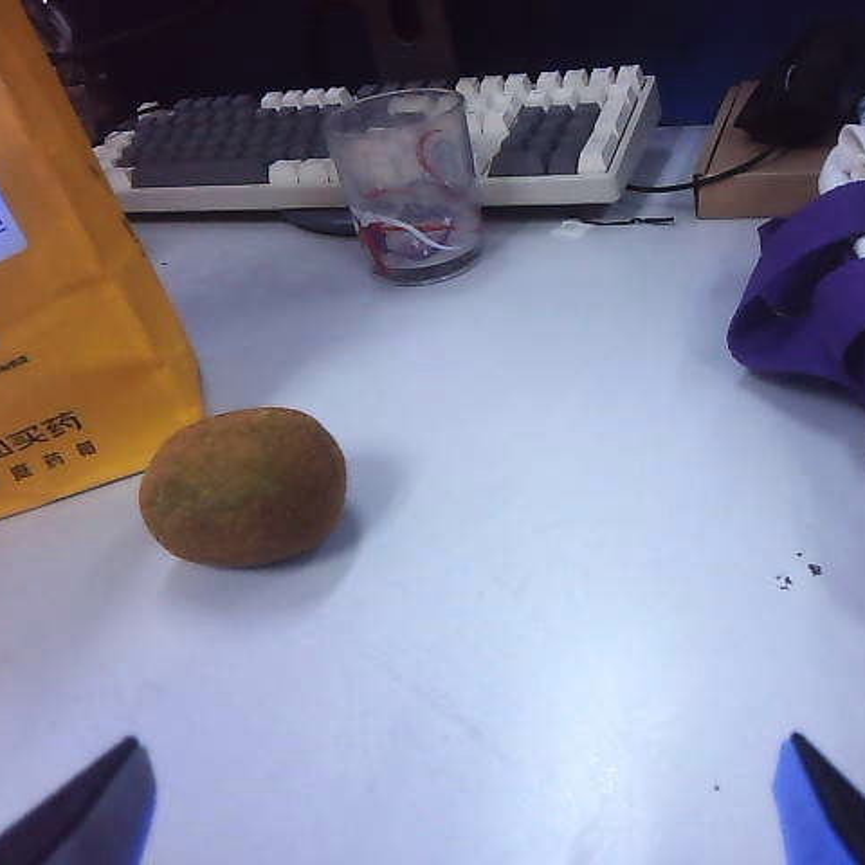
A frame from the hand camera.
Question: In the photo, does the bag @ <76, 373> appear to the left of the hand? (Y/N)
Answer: Y

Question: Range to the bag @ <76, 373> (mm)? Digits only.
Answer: 330

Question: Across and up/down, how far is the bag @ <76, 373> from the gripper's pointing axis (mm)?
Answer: 182 left, 72 down

